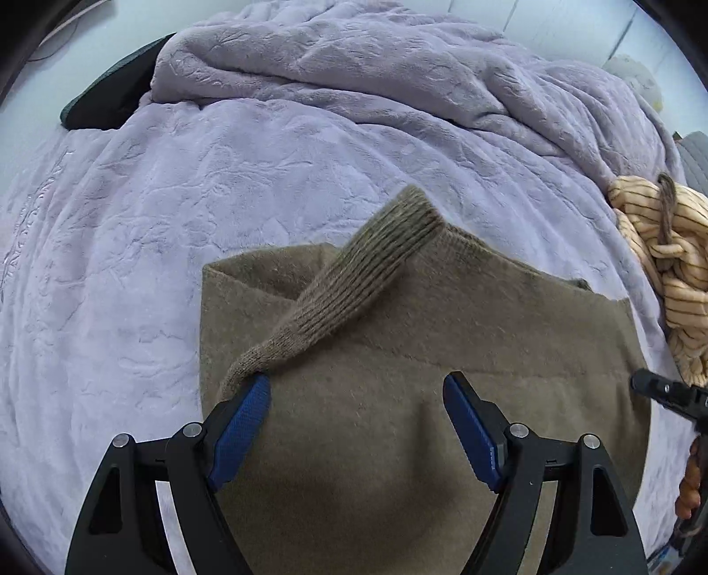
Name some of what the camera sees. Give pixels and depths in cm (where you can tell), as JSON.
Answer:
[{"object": "dark pillow", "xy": [111, 102]}, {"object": "lilac blanket", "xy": [221, 186], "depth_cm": 17.2}, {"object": "olive-brown knit sweater", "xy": [443, 336], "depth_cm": 13.7}]

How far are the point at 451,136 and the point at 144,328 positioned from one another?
0.984 ft

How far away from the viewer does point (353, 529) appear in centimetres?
10.2

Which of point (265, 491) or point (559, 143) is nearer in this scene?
point (265, 491)

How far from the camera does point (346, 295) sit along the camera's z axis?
0.378 feet

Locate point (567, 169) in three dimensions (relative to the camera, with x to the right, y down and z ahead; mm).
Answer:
(312, -189, 270)

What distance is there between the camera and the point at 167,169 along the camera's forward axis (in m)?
0.173

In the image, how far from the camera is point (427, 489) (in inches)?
4.47

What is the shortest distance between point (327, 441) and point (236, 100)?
308 mm

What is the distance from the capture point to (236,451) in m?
0.077

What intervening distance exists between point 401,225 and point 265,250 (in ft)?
0.254

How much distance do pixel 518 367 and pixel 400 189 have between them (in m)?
0.153

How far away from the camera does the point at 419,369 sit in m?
0.135

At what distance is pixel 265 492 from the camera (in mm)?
103

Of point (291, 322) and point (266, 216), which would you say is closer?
point (291, 322)

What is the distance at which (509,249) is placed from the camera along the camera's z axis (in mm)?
193

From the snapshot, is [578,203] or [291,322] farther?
[578,203]

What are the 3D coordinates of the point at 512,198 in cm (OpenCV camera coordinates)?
(14.9, -9.4, 21.1)
